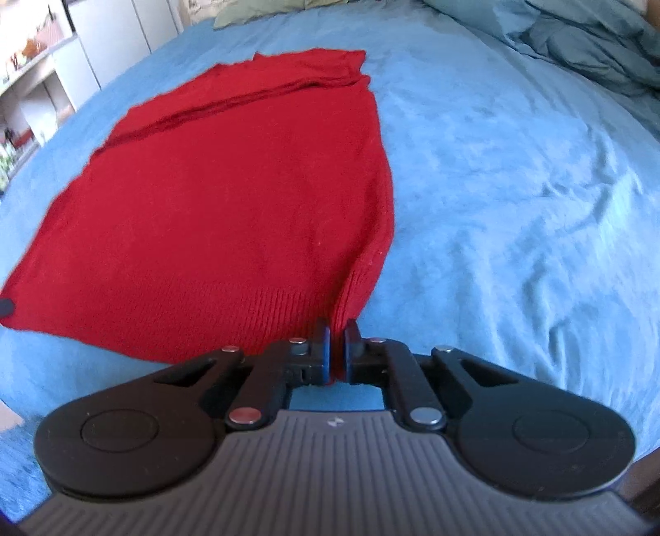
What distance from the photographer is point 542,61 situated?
359 mm

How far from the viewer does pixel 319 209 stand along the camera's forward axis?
0.191 meters

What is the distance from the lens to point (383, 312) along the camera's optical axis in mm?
152

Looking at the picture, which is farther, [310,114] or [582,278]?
[310,114]

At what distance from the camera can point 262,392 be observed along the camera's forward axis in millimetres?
67

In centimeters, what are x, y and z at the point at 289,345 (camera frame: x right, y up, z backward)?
(-1.5, -2.6, -9.7)

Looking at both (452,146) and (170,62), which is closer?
(452,146)

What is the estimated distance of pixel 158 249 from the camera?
189 millimetres

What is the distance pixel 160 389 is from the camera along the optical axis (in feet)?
0.203

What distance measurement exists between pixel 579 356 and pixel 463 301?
0.077 meters

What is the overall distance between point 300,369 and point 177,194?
0.205 meters

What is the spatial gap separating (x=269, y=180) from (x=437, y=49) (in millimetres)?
444

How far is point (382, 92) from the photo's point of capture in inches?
12.47

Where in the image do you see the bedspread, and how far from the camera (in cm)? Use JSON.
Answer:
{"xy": [516, 198], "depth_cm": 18.7}

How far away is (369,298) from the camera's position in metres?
0.154

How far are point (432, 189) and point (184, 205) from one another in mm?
182

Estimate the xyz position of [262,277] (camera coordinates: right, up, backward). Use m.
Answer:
(-0.040, -0.007, -0.166)

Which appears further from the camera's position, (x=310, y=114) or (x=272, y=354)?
(x=310, y=114)
